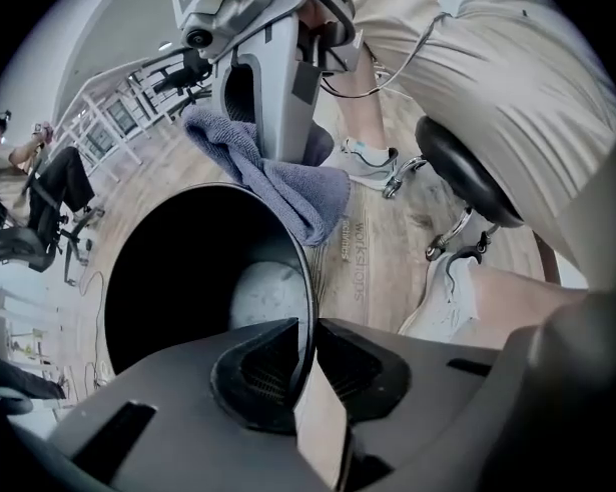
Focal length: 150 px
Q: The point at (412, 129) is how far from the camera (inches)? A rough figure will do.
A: 23 inches
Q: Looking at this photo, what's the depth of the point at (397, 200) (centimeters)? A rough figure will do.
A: 40 centimeters
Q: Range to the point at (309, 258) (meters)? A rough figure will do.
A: 0.35 meters
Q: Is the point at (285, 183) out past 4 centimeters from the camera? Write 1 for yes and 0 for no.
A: 1
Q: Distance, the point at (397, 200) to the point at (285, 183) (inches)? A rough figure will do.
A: 17 inches
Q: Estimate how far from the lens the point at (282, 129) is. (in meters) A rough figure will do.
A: 0.07 meters
